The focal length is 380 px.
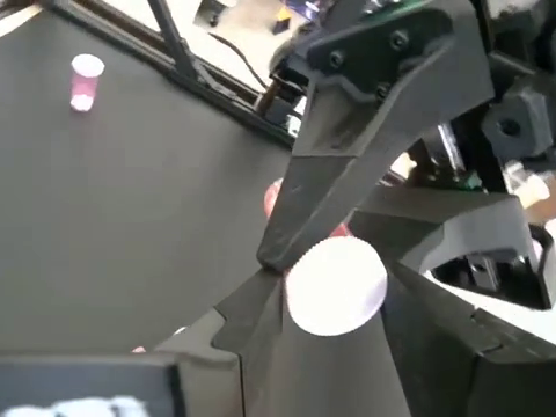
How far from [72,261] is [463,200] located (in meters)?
0.34

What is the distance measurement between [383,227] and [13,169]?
378 millimetres

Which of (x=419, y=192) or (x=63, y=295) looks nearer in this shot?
(x=419, y=192)

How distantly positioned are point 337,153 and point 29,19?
56.7 cm

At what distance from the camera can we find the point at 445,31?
0.10 m

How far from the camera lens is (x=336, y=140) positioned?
115mm

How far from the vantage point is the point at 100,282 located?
0.35 metres

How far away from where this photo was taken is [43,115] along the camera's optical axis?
0.42m

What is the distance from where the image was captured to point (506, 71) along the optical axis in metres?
0.12

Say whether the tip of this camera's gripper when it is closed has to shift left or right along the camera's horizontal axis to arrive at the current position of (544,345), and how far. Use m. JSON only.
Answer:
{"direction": "right", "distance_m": 0.027}

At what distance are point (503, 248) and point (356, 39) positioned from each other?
0.09m

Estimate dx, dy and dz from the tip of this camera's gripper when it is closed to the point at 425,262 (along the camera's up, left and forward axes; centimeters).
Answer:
(0.1, -3.4, 1.3)

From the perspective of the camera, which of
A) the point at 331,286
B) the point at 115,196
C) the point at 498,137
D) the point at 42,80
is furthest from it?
the point at 42,80

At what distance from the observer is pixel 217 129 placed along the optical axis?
54.9 centimetres

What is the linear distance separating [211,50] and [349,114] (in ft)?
1.94

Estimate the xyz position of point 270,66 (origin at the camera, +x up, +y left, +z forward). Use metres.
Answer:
(0.206, 0.010, 0.547)

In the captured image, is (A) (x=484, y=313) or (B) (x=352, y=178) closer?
(A) (x=484, y=313)

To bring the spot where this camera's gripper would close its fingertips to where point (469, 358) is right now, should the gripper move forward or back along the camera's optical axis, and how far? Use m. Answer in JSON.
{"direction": "back", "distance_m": 0.050}

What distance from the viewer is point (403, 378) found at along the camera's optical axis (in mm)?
85

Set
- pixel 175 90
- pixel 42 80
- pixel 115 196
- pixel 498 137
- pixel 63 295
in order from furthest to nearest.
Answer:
pixel 175 90 > pixel 42 80 > pixel 115 196 > pixel 63 295 > pixel 498 137

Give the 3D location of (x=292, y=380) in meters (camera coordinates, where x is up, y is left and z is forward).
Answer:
(-0.174, -0.015, 0.378)

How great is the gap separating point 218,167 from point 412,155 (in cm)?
37.5

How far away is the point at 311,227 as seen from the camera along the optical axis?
0.10 m

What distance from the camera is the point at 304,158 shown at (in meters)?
0.12

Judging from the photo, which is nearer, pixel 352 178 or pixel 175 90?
pixel 352 178

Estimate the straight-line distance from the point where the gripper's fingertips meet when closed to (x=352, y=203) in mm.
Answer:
22

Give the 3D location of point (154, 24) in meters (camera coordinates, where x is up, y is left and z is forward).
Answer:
(0.287, 0.192, 0.593)
